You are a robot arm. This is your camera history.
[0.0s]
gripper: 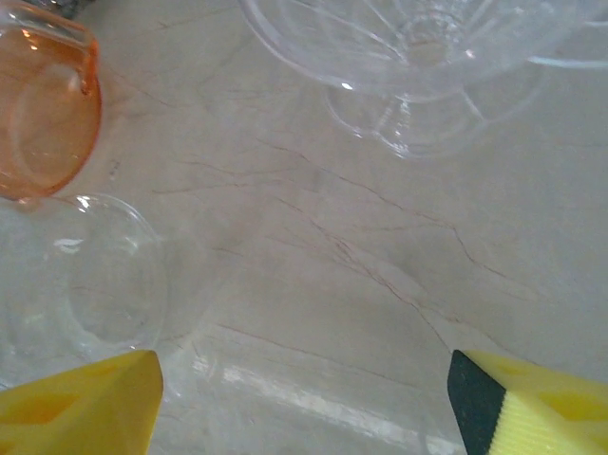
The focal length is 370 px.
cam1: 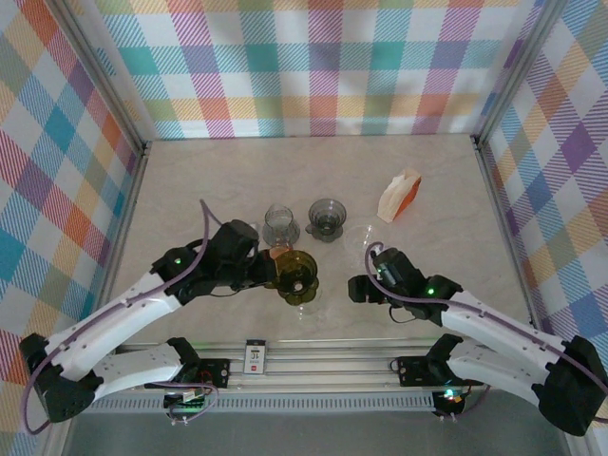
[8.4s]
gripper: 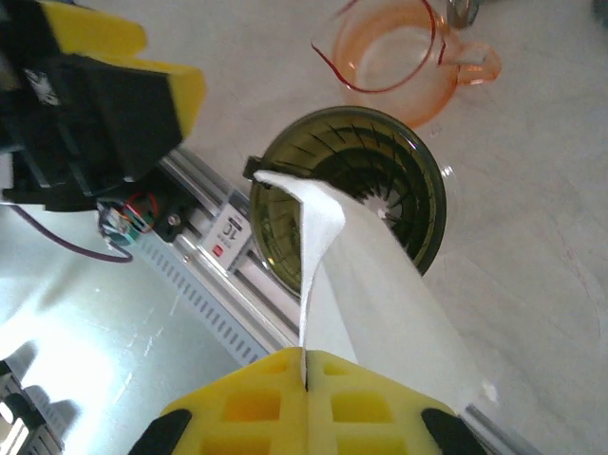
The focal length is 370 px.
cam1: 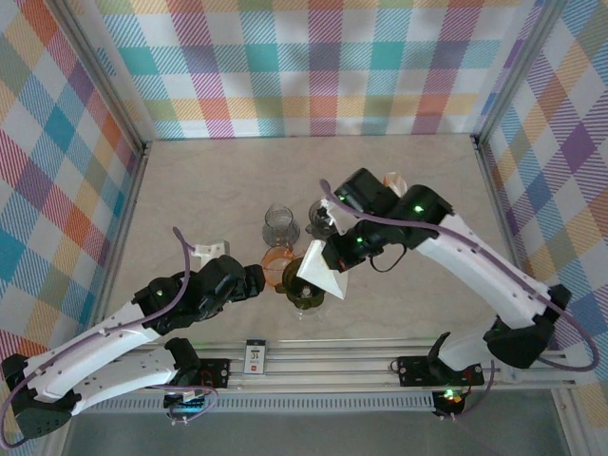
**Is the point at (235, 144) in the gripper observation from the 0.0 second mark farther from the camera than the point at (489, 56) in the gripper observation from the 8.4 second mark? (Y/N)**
N.

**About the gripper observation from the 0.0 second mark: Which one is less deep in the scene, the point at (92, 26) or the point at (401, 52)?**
The point at (401, 52).

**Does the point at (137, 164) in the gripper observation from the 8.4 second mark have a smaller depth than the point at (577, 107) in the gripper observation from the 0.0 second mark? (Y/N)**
N.

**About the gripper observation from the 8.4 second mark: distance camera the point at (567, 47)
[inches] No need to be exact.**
11 in.

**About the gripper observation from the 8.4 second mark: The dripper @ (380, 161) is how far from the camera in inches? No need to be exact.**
8 in.

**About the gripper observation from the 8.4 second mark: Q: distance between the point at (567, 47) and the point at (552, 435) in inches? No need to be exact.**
12 in.

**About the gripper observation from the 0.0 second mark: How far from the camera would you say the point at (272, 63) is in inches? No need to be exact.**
8 in.

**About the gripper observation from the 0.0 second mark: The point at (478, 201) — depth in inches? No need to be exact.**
6 in.

